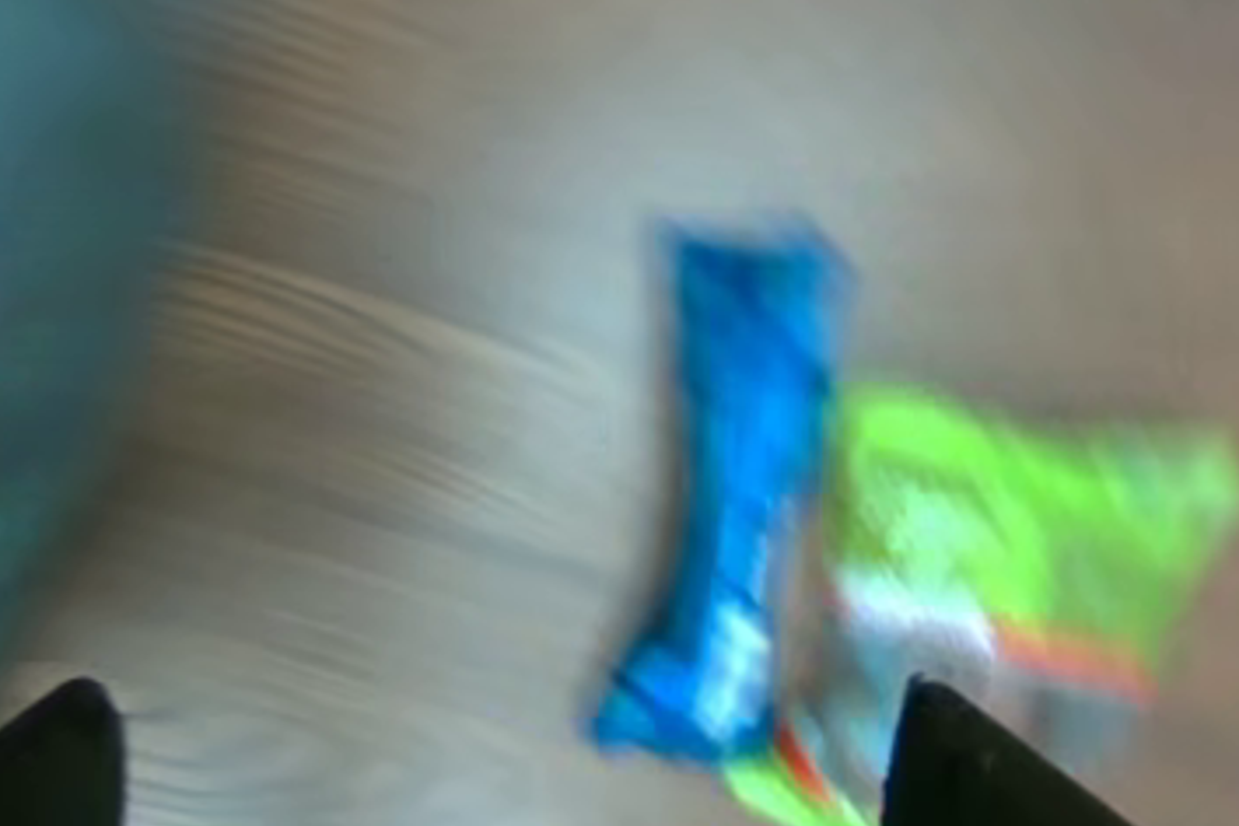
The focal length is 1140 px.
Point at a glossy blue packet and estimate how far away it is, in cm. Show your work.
Position in the image: (761, 288)
Edges: (680, 756), (766, 235)
Span in the image = √((766 − 680)² + (756 − 235)²) = 528 px
Real span ≈ 19.2 cm
Distance from the camera = focal length × real span ÷ span in the image = 1140 × 19.2 ÷ 528 = 41.5 cm
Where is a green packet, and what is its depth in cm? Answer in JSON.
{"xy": [1027, 537], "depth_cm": 39.1}
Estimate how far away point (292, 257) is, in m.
0.405
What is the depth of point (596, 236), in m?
0.410
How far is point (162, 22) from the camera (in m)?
0.398
